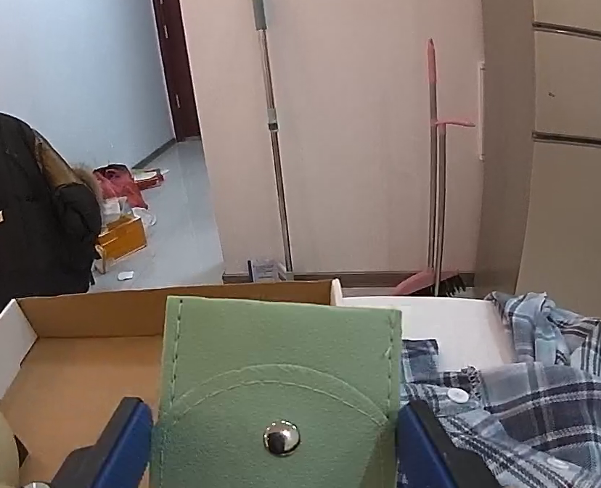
> Does the camera see the point at <418, 424> from a shorter distance than the point at <123, 196>? Return a boolean.
true
> How far does the camera sit from the point at <282, 344> in metres?
~0.12 meters
> Range to the point at <320, 10> in metres?
~1.26 meters
> Let me check the distance from the point at <96, 138> to the point at <418, 424>. Measure in metres.
~3.27 meters
